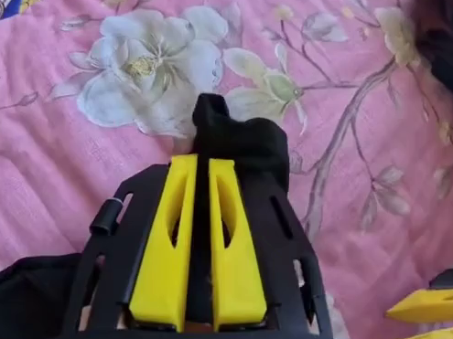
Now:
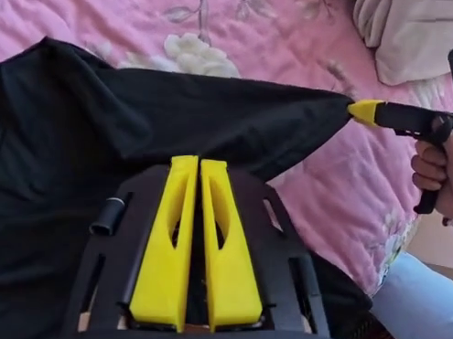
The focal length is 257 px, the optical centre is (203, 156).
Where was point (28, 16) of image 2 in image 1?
out of view
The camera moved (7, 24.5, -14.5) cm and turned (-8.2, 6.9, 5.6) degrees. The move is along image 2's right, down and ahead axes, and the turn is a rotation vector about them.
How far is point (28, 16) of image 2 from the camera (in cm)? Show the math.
Match in image 1: out of view, so can't triangulate
Estimated depth ≈ 30.4 cm
